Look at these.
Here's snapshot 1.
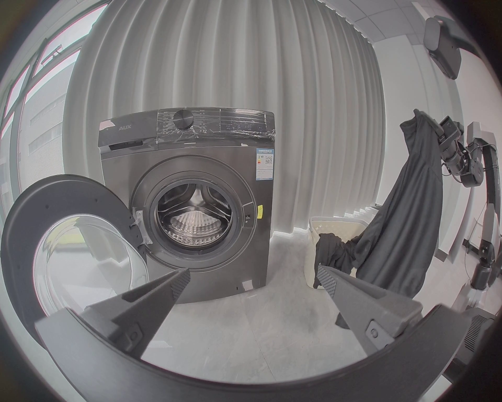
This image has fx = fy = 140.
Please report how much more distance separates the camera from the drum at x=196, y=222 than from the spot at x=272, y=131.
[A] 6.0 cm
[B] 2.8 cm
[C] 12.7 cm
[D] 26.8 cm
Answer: D
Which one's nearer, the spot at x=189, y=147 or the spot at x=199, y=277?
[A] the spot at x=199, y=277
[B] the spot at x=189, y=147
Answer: B
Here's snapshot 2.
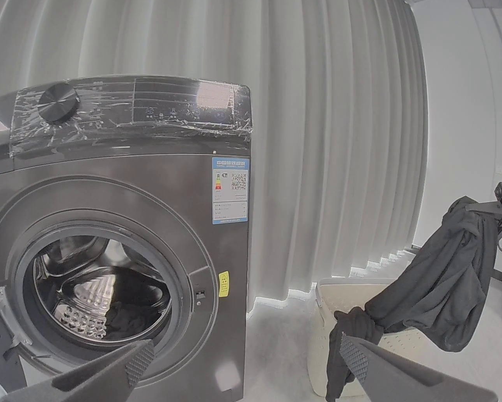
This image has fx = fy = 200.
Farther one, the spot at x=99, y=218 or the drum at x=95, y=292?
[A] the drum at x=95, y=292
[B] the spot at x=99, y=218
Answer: A
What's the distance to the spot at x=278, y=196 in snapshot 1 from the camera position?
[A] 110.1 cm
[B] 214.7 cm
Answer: A
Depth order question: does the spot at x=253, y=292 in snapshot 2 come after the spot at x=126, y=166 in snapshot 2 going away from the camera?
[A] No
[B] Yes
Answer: B
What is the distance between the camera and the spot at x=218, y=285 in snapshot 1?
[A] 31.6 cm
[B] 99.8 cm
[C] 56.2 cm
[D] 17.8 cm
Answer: C
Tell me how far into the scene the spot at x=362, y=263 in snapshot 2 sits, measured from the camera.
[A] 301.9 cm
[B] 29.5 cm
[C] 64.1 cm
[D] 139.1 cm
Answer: D
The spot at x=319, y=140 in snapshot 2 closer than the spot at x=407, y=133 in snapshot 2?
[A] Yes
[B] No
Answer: A
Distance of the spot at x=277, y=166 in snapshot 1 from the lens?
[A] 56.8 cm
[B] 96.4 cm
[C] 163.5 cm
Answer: B
